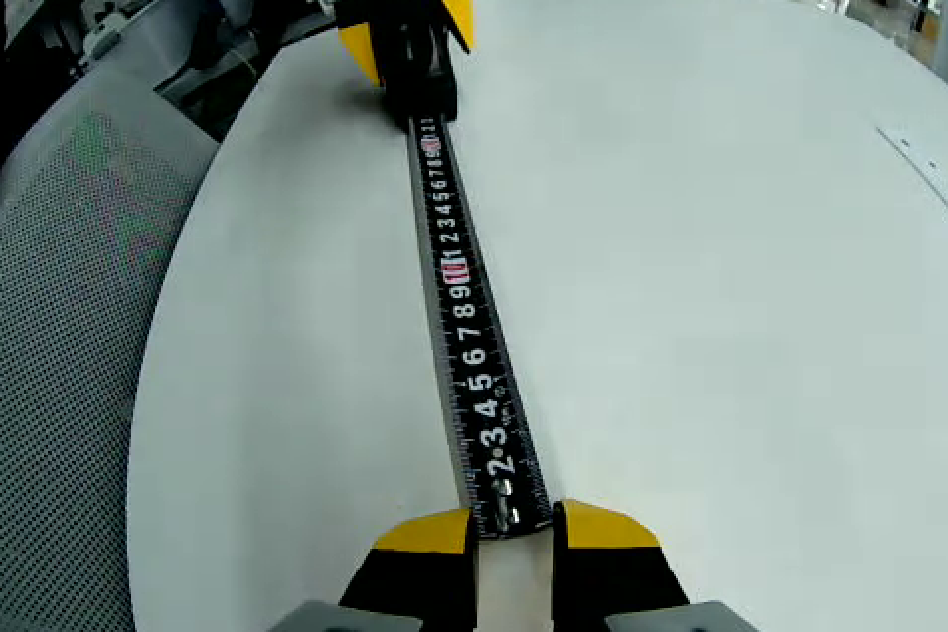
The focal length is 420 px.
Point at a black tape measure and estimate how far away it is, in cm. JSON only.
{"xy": [493, 448], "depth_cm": 12.8}
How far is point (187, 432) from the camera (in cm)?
14.4
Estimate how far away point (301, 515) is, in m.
0.126
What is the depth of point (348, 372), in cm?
15.7
